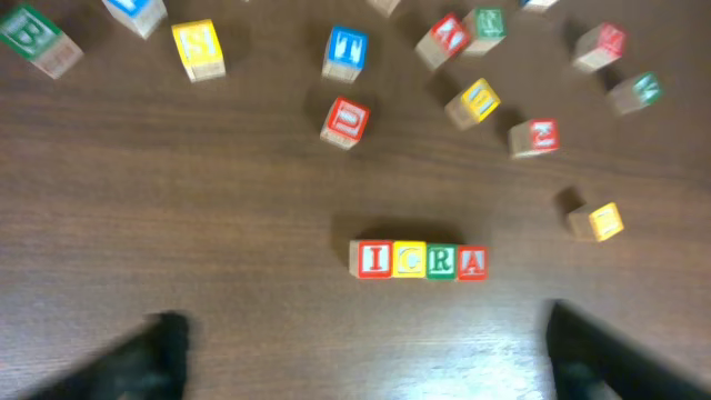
gripper aperture needed for the cube @ <347, 48> (centimeters)? Roughly is fine.
3 cm

Checking: how far is the block @ <30, 33> from the cube @ <347, 48>?
Options: 14 cm | 57 cm | 22 cm | 36 cm
22 cm

